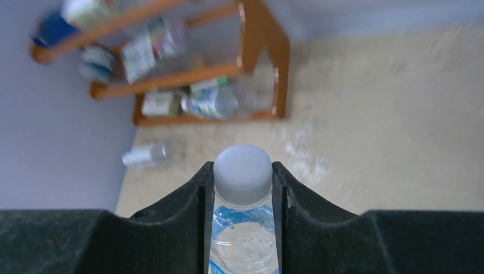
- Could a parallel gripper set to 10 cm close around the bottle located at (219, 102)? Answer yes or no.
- Yes.
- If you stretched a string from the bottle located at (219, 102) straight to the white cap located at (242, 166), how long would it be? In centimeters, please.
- About 39.6 cm.
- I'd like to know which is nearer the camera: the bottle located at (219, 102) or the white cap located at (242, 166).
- The white cap.
